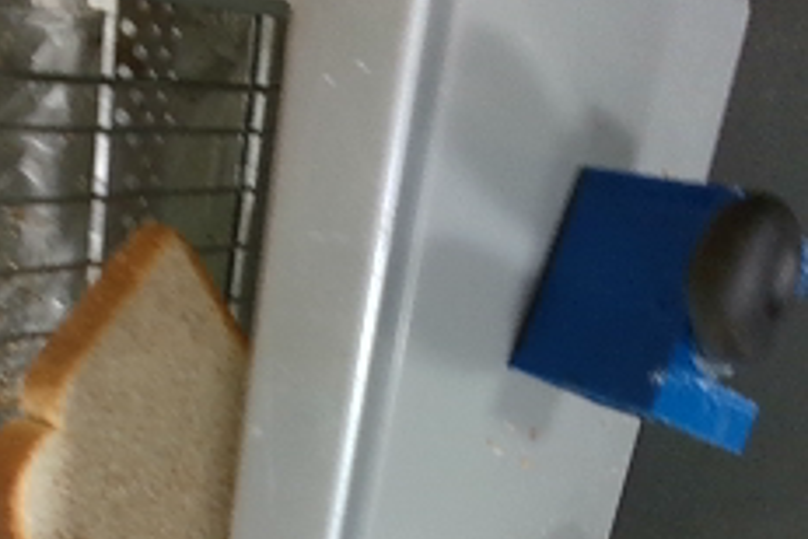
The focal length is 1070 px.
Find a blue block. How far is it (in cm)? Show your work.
Location: (606, 327)
Edges: (624, 412), (706, 188)
Size in pixels = √((706 − 624)² + (412 − 188)²) = 239 px
Actual size ≈ 5.0 cm
Distance = focal length × actual size / size in pixels = 1070 × 5.0 / 239 = 22.4 cm
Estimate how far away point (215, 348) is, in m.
0.33
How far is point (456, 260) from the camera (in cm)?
22.0
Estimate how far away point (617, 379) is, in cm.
23.3
